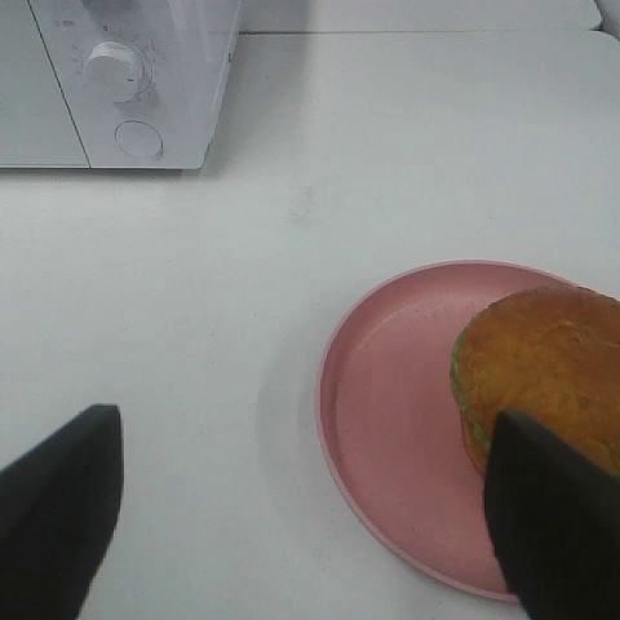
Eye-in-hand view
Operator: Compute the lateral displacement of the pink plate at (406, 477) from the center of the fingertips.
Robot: right 56 millimeters
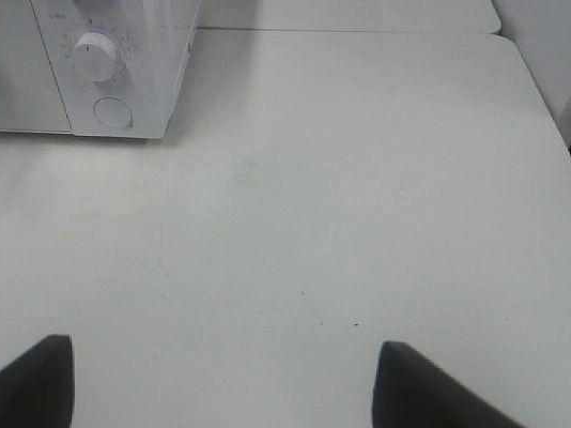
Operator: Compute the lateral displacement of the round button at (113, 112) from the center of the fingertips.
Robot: left 100 millimeters
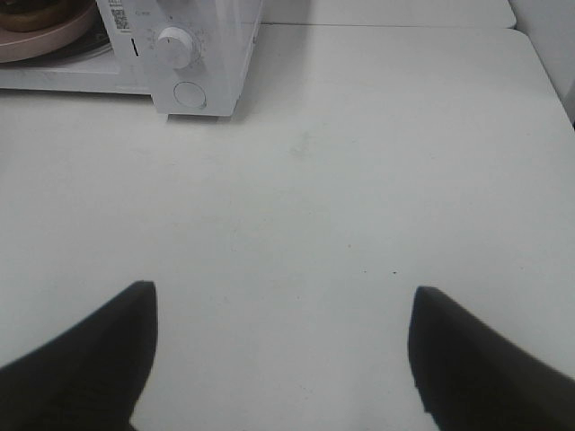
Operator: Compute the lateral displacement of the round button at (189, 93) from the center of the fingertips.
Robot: left 102 millimeters
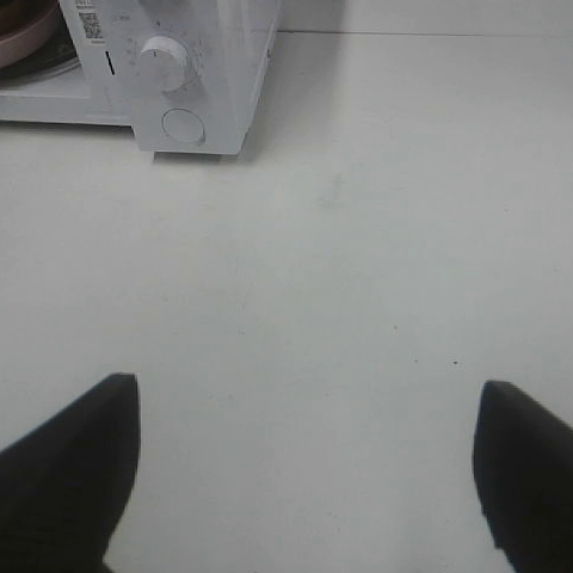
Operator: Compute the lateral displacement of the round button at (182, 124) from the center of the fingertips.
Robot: left 102 millimeters
